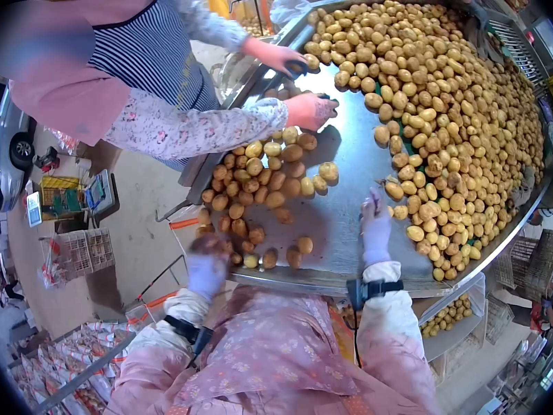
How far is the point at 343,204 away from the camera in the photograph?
1.765ft

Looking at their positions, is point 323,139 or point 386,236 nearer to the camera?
point 386,236

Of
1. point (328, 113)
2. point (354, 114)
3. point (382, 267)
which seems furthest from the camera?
point (354, 114)

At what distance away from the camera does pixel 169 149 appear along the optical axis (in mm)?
286

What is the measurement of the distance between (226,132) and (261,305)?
52.0 centimetres

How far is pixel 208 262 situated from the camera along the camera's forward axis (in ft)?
1.472

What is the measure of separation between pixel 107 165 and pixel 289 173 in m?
1.616

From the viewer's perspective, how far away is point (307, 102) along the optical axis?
1.251 feet

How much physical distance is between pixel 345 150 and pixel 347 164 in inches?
1.46

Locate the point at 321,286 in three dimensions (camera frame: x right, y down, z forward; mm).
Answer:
(110, 196, 492)

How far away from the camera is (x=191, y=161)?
0.514 meters

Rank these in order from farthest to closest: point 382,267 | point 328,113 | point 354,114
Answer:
point 354,114 > point 328,113 > point 382,267

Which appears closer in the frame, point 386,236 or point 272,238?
point 386,236

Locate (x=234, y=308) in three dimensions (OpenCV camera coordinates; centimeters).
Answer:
(-12.6, 30.3, 58.3)

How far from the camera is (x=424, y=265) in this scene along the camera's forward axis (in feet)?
1.653

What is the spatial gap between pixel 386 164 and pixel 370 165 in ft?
0.164

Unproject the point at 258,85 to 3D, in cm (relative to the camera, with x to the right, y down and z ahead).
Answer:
(-5.0, -32.4, 49.8)

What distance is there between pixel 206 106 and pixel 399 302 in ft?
2.102

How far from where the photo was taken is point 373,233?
41.2cm

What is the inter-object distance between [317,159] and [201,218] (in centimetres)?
35.8

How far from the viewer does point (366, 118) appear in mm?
510

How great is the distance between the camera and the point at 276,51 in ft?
1.262

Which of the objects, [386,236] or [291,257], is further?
[291,257]
